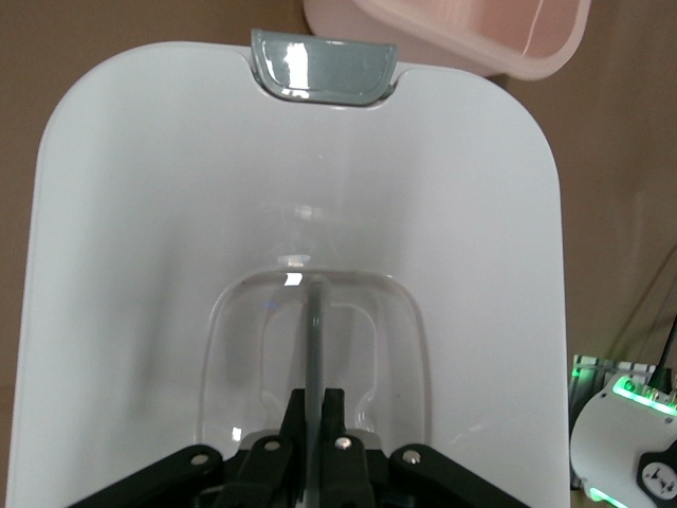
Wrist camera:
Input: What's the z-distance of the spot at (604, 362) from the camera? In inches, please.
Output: 23.3 in
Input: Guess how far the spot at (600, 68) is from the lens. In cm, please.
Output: 52.7 cm
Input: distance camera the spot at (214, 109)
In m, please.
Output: 0.176 m
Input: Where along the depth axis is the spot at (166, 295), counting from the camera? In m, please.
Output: 0.180 m
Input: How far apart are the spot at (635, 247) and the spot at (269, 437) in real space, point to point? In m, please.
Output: 0.656 m
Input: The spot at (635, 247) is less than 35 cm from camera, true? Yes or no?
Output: no
